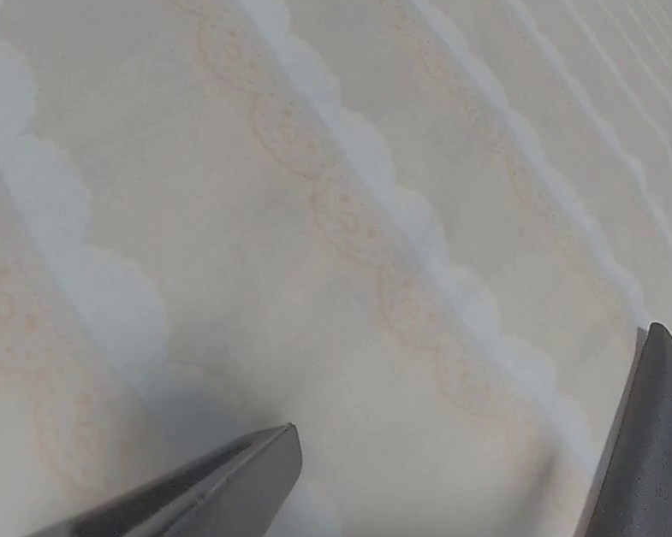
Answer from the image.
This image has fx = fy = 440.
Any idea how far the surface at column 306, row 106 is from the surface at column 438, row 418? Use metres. 0.094 metres or so.
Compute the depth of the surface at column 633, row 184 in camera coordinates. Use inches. About 7.9 inches.
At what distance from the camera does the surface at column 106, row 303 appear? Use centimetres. Approximately 9.3 centimetres.
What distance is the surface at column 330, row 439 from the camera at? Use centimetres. Roughly 10.2 centimetres from the viewpoint.
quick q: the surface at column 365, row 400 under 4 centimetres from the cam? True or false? False
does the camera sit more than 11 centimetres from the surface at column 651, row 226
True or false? True
